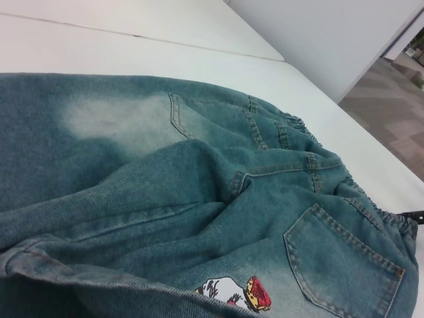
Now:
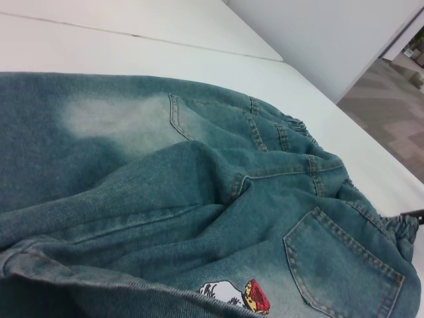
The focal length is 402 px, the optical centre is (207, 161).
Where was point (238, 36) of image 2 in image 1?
[237, 35]
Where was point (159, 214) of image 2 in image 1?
[160, 212]
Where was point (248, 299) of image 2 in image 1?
[250, 295]
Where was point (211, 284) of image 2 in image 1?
[214, 280]
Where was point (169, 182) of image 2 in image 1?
[170, 181]
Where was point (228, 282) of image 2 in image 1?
[230, 278]
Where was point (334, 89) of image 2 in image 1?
[336, 89]
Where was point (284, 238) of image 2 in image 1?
[284, 235]
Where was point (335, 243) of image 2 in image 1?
[335, 239]
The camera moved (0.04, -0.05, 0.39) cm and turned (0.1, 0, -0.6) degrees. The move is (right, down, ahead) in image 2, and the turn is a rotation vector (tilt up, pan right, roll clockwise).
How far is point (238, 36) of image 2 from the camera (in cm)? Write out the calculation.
Match in image 1: (237, 35)
Lens distortion: small
Corrected for the turn = (237, 35) rotated by (-0.1, 0, 0.6) degrees = (238, 36)
Shift in x = 238 - 238 = 0 px, too small to triangulate
Estimated depth: about 87.0 cm
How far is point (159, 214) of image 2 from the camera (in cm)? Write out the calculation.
Match in image 1: (160, 212)
Lens distortion: small
Corrected for the turn = (160, 212) rotated by (-0.1, 0, 0.6) degrees = (159, 212)
Shift in y = 212 - 214 = -2 px, too small to triangulate
Estimated depth: about 30.2 cm
